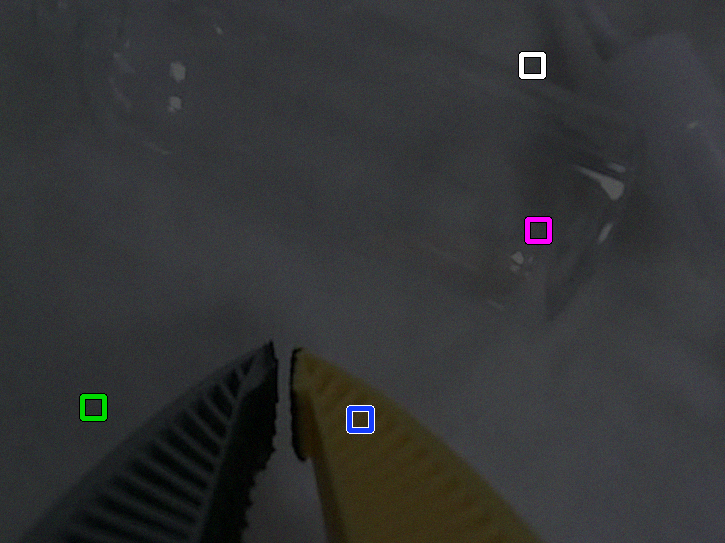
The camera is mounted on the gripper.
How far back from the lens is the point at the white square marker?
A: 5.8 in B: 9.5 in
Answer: A
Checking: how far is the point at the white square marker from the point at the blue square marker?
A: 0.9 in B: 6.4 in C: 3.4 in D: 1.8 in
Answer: C
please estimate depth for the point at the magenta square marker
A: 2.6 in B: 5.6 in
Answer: B
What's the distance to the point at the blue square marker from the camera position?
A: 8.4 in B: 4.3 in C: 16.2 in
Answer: B
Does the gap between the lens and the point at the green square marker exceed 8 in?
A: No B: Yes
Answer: A
